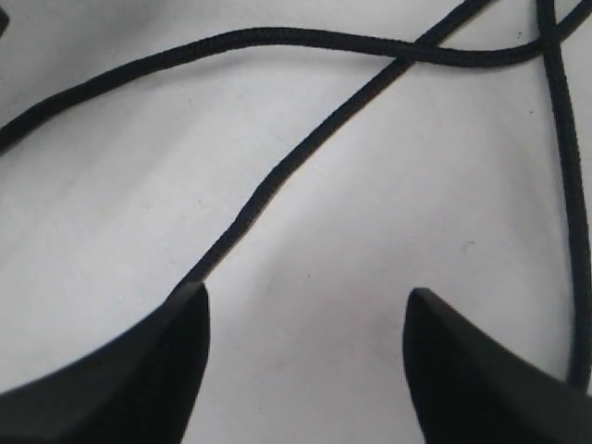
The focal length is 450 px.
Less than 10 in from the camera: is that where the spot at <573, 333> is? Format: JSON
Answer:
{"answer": true}
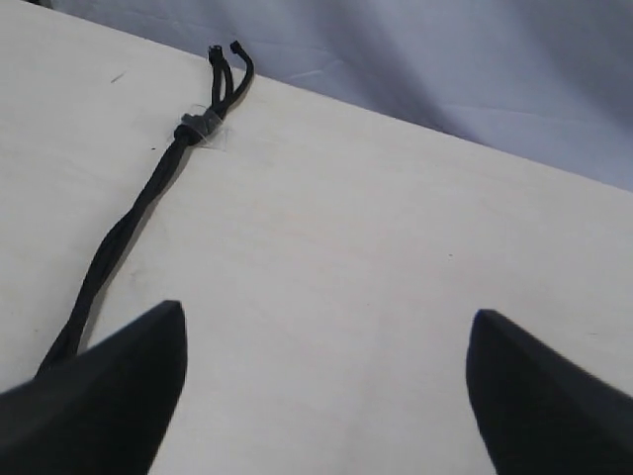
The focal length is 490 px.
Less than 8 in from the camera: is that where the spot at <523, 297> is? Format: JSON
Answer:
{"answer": false}
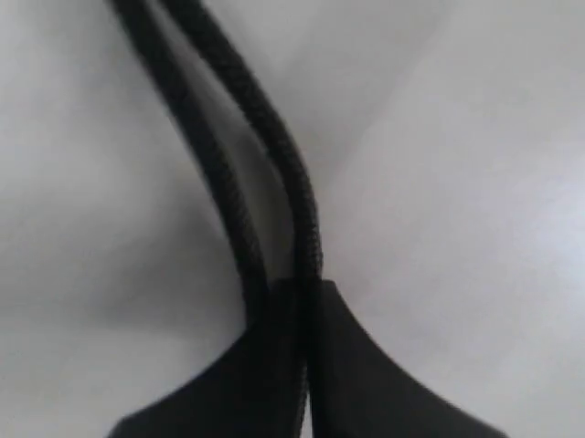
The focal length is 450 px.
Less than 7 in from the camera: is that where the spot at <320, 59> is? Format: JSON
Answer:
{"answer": true}
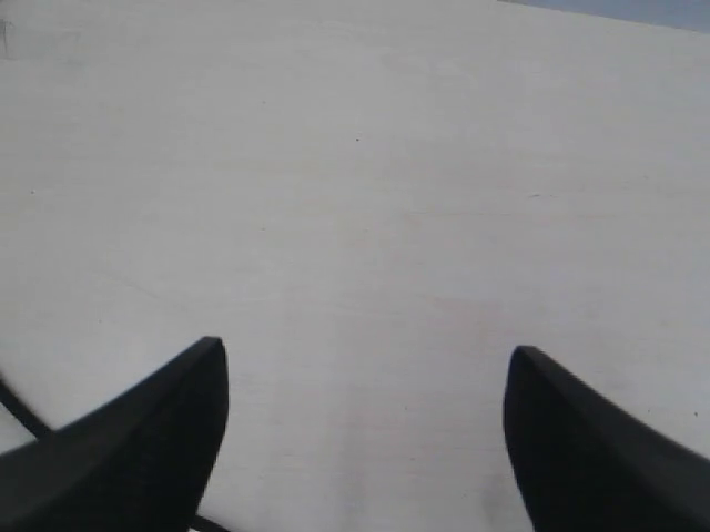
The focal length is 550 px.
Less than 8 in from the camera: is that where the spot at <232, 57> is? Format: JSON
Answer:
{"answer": false}
